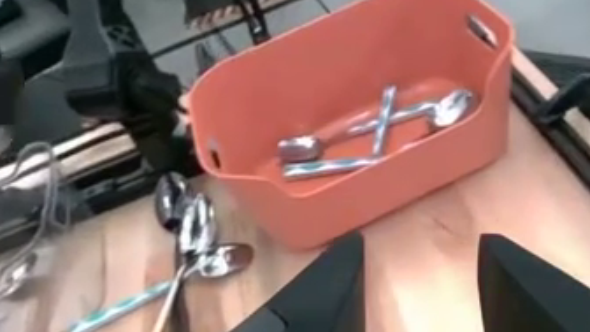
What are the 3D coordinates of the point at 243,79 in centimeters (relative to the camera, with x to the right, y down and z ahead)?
(-5.0, -8.6, 58.4)

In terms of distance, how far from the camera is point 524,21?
2.19 metres

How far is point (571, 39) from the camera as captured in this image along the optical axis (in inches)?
79.15

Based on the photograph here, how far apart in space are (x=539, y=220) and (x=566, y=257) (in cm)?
4.2

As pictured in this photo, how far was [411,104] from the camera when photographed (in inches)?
24.02

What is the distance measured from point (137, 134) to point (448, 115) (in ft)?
1.08

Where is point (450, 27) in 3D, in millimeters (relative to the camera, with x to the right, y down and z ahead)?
(159, -142, 567)

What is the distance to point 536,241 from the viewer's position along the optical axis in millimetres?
437

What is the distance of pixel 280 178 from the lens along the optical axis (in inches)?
23.41

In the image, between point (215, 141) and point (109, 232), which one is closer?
point (215, 141)

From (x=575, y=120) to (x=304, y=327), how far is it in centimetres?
50.2

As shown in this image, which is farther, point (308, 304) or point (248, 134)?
point (248, 134)

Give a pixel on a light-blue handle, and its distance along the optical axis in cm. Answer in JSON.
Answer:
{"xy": [125, 310], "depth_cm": 54.5}

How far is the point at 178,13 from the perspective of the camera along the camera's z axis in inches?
124.79

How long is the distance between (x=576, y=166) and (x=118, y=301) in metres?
0.44

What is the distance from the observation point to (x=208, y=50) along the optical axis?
2.74 meters

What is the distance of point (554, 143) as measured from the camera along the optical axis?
1.636 ft
